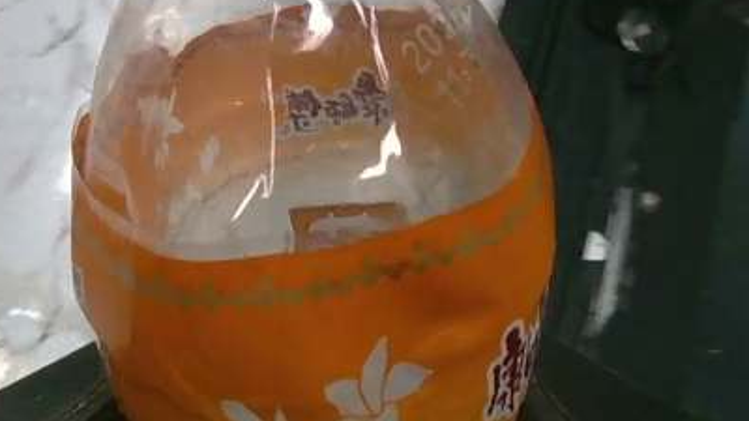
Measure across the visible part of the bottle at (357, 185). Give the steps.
True span ≈ 5.4 cm
Edge pixels: (73, 185), (549, 185)
Span in the image = 549 − 73 = 476 px
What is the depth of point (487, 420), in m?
0.079
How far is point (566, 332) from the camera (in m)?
0.375
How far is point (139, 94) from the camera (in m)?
0.077
